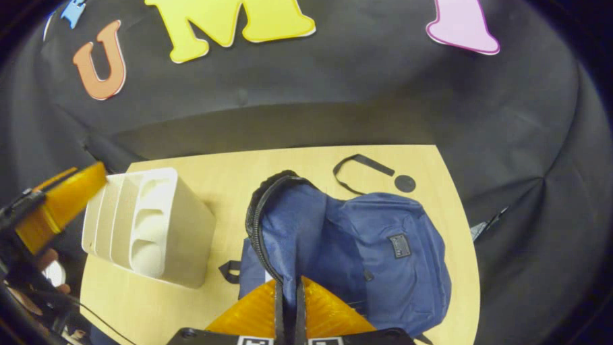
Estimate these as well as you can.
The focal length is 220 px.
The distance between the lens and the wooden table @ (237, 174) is 630 mm.
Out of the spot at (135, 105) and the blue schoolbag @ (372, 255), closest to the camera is the blue schoolbag @ (372, 255).
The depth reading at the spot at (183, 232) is 373 mm.
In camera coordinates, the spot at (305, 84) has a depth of 489 mm.
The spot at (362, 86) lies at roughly 475 mm from the camera.
